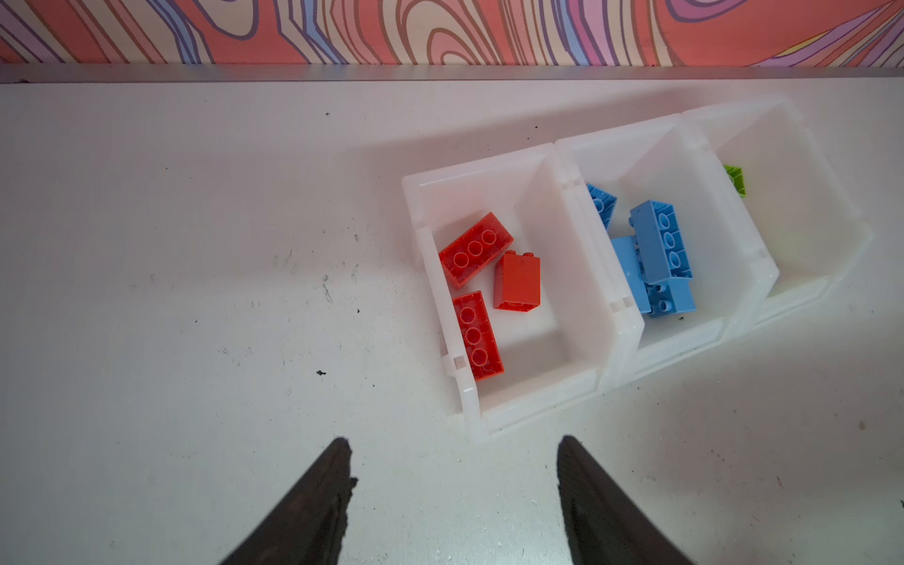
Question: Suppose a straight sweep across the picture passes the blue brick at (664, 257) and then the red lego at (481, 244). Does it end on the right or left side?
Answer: left

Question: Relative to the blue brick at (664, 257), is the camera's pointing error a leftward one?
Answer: yes

